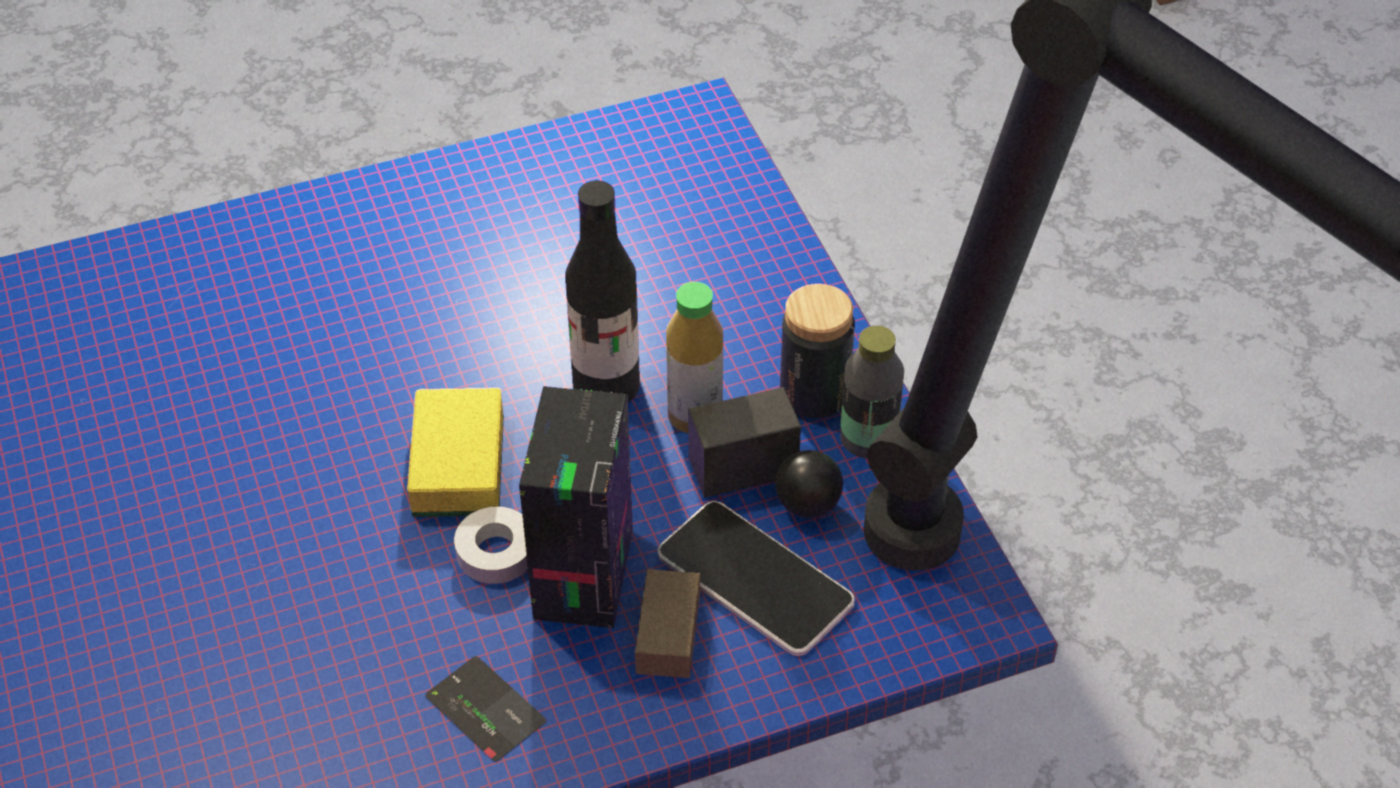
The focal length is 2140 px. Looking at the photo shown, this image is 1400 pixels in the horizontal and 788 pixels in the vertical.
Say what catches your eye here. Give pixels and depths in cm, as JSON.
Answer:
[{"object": "card", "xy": [485, 708], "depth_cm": 167.2}, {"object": "bottle", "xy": [602, 300], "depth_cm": 177.4}]

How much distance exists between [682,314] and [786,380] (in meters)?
0.133

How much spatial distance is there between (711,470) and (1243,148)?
642 mm

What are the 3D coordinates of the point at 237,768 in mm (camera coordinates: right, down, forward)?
(-353, 286, 1638)

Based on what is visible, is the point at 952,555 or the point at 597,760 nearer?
the point at 597,760

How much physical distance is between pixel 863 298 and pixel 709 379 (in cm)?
127.2

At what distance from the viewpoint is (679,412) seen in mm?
1843

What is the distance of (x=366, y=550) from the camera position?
1776 millimetres

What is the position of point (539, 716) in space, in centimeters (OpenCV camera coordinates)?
(-12.5, 25.1, 166.7)

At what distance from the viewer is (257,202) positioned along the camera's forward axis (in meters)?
2.052

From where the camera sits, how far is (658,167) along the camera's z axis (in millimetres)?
2083

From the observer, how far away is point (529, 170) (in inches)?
81.92

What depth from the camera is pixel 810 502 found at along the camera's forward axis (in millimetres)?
1760

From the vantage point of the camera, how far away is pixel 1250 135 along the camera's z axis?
1260 millimetres

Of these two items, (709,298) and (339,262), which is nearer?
(709,298)

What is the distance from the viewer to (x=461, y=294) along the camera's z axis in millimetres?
1970

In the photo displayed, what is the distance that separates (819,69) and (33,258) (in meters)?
1.651

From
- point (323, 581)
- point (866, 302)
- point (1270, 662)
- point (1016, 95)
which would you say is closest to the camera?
point (1016, 95)
